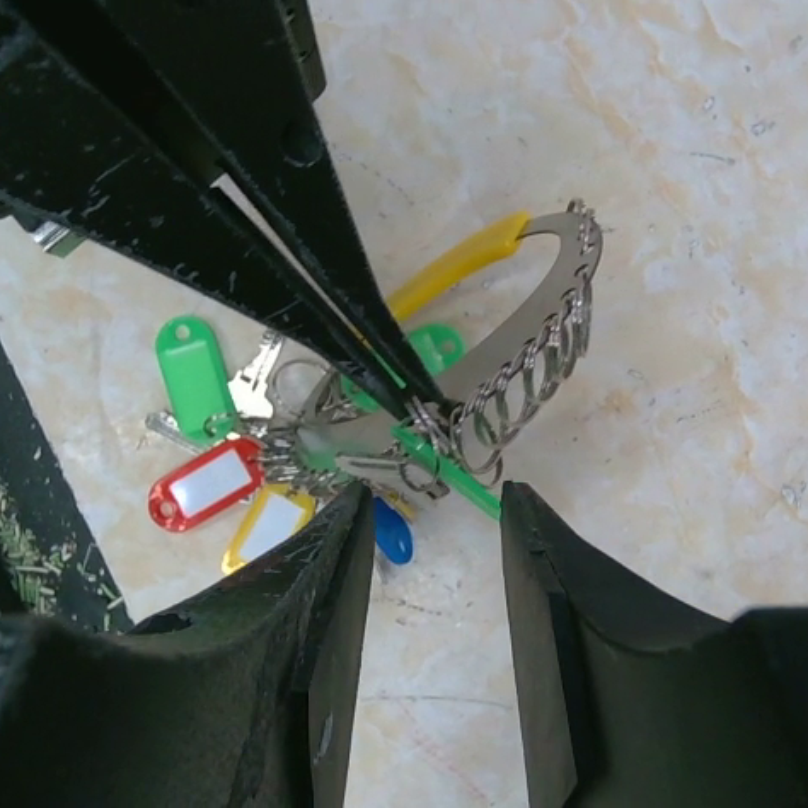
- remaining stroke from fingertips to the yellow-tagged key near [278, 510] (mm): 55
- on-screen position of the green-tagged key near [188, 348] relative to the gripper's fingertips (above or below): above
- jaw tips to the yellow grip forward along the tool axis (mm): 115
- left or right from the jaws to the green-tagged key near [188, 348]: left
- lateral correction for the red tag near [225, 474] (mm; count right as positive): -85
